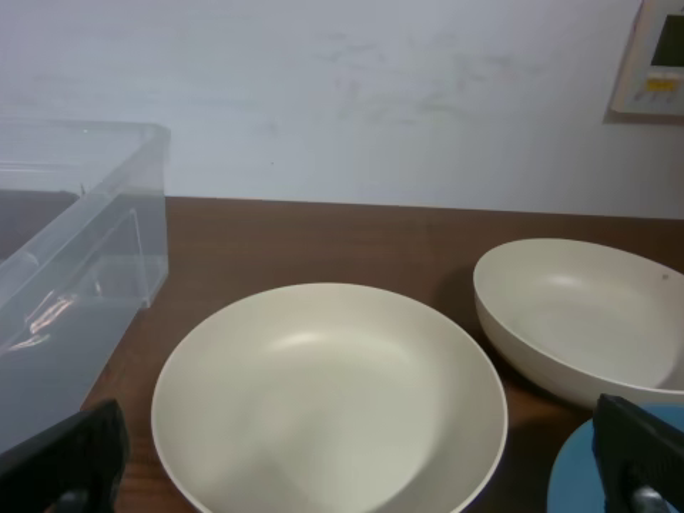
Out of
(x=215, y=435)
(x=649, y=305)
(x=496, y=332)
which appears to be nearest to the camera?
(x=215, y=435)

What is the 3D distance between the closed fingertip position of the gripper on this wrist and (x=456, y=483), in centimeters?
18.2

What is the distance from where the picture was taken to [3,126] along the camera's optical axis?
40.7 cm

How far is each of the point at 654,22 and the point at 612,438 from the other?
0.61 m

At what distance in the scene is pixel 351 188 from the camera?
624 millimetres

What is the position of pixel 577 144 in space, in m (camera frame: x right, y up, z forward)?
(0.306, 0.145, 0.593)

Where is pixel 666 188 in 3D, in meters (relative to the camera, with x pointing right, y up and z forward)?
(0.443, 0.092, 0.619)

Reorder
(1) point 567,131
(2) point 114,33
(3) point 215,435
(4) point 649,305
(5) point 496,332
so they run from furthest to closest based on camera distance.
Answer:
(1) point 567,131 → (2) point 114,33 → (4) point 649,305 → (5) point 496,332 → (3) point 215,435

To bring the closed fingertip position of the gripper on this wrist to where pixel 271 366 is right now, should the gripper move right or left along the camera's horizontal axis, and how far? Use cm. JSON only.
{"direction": "left", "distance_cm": 5.4}

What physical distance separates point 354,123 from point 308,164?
0.08 metres

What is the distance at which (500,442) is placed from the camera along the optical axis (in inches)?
9.40

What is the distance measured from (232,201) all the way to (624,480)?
0.59 m

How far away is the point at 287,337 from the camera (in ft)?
1.15

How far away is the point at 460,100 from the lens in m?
0.57

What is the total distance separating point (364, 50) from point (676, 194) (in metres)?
0.47

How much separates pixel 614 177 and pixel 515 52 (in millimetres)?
223

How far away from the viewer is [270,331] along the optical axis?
346mm

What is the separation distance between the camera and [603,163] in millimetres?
604

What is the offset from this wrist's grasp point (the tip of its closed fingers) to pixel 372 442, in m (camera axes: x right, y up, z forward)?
(0.018, -0.084, 0.199)

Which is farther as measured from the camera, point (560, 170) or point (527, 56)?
point (560, 170)

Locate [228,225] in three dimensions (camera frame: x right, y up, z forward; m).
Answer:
(-0.135, 0.036, 0.553)

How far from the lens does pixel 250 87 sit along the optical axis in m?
0.56

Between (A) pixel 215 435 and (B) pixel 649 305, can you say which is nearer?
(A) pixel 215 435

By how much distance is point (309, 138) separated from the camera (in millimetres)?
590

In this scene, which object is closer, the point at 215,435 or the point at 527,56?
the point at 215,435

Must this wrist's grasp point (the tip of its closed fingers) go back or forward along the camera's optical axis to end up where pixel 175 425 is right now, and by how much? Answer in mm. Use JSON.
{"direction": "forward", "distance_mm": 165}

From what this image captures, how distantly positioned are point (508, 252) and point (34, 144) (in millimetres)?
439
